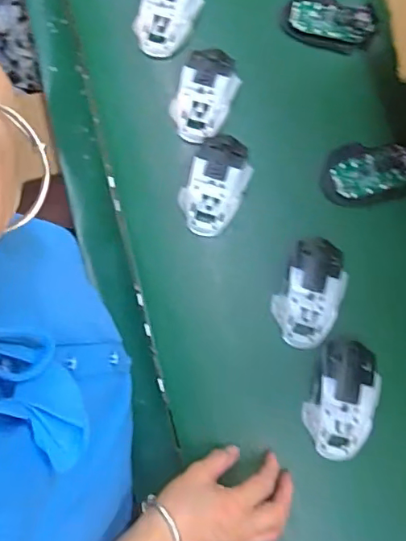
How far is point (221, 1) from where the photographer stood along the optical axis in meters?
0.62

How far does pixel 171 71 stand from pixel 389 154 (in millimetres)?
278

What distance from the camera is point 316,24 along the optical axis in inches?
23.86

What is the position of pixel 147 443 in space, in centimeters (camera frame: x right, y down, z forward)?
(-5.7, 17.8, 55.1)

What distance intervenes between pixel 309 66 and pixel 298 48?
1.07 inches

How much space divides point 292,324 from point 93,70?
1.337ft

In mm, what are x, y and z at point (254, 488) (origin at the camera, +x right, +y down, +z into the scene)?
(49, 199, 488)

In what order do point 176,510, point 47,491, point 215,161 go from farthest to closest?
1. point 215,161
2. point 176,510
3. point 47,491

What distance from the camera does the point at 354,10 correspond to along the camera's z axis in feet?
1.97

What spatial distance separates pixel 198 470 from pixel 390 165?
0.38m

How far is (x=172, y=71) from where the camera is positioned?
60.8 cm

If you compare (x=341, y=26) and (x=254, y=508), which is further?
(x=341, y=26)

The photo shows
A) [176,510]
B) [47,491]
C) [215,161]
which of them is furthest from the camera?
[215,161]

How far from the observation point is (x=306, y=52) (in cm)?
60.7

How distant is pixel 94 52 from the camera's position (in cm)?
64.7

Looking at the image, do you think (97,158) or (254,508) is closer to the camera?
(254,508)

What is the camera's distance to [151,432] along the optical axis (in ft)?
1.81

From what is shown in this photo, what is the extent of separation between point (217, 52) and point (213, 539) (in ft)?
1.69

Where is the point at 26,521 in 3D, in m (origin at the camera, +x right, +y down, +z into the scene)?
(-0.077, 0.109, 0.237)

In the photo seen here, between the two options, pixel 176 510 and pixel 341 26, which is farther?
pixel 341 26

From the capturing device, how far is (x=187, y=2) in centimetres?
58.4

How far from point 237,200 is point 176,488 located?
0.958 ft

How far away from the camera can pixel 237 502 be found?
471mm
